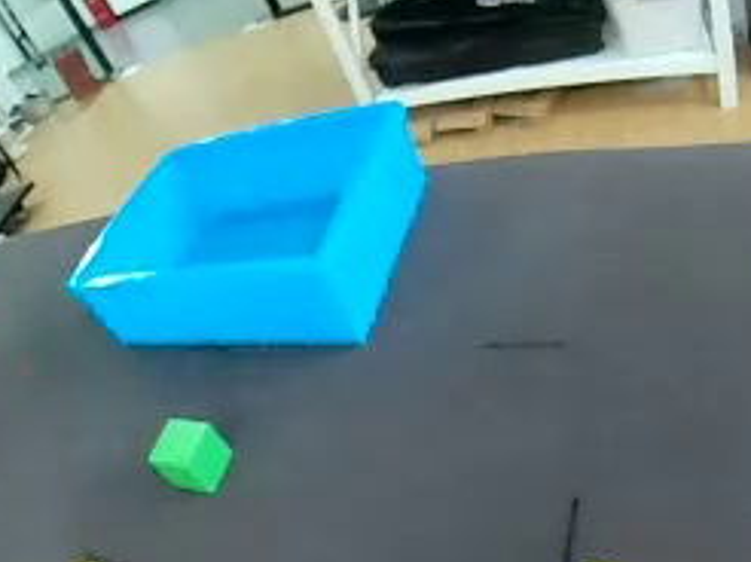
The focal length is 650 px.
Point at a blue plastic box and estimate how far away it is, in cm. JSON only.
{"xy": [261, 236], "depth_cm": 51.3}
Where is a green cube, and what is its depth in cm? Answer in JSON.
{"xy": [193, 453], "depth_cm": 34.6}
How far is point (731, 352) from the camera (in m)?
0.289
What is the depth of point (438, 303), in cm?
39.1
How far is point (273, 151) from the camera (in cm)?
48.8
